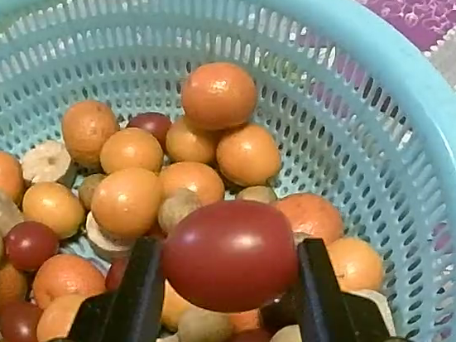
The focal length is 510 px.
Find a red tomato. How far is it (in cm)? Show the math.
Pixel: (230, 257)
Opposite edges: (163, 262), (296, 250)
Apparent size = sqrt((296 - 163)^2 + (262 - 250)^2) = 134 px
Physical size: about 3.1 cm
Distance = focal length * physical size / apparent size = 510 * 3.1 / 134 = 11.8 cm
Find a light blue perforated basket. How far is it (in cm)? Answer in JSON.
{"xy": [437, 139], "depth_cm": 20.2}
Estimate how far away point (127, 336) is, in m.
0.086
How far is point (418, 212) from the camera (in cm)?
21.4
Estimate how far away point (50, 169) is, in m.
0.307
